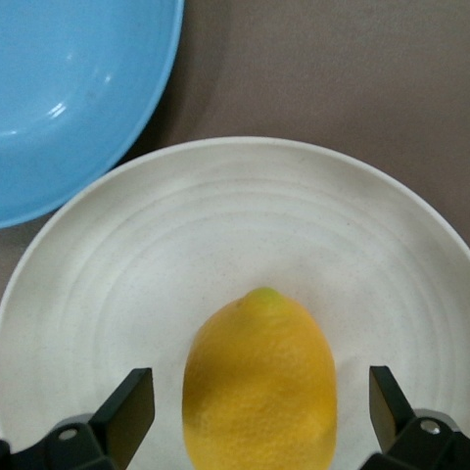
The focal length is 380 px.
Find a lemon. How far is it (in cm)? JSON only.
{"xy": [261, 387], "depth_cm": 12.9}
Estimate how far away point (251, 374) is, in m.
0.130
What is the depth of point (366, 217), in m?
0.158
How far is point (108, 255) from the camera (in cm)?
16.4
